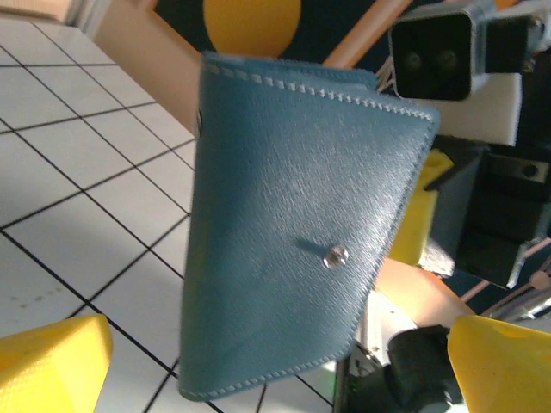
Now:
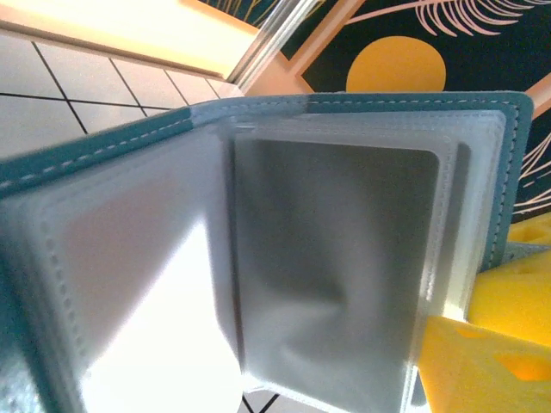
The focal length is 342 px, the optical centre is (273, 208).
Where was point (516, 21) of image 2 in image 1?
out of view
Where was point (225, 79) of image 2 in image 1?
[61, 21]
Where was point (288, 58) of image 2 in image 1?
out of view
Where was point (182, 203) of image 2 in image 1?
out of view
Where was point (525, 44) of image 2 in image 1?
out of view
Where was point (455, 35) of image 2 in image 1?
out of view
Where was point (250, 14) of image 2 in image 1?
out of view
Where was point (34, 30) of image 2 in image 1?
out of view
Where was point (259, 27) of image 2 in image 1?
out of view
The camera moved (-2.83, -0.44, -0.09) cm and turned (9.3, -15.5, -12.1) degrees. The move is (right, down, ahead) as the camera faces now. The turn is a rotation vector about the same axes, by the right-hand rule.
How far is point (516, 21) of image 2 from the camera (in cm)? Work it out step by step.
In image 1: out of view, so can't triangulate
Estimated depth ≈ 52.0 cm
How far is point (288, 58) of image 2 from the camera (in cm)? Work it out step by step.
In image 1: out of view, so can't triangulate
Estimated depth ≈ 72.6 cm
